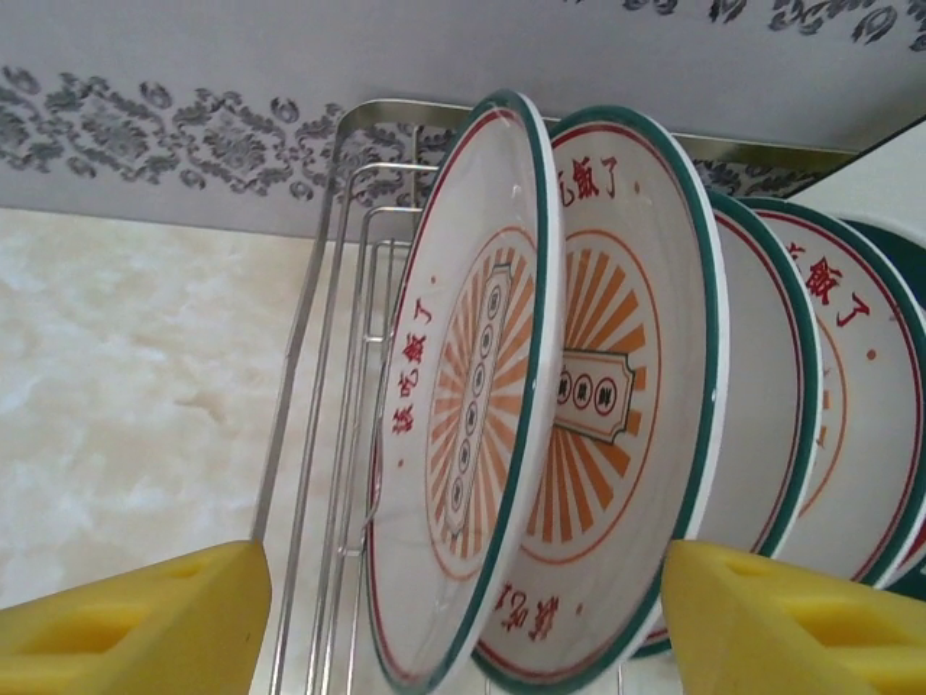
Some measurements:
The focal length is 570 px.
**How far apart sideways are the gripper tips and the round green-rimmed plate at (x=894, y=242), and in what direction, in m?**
It's 0.155 meters right.

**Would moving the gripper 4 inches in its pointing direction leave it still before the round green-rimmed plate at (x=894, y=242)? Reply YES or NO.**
YES.

